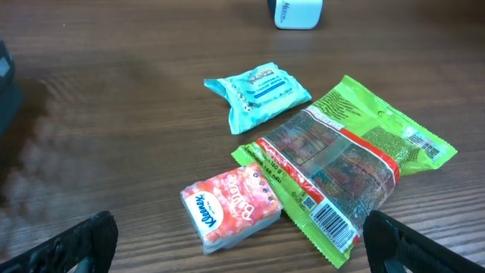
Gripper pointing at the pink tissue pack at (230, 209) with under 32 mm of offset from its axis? no
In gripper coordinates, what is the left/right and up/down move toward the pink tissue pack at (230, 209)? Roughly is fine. left by 1 cm, down by 7 cm
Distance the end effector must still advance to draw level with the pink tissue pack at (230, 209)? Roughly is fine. 8 cm
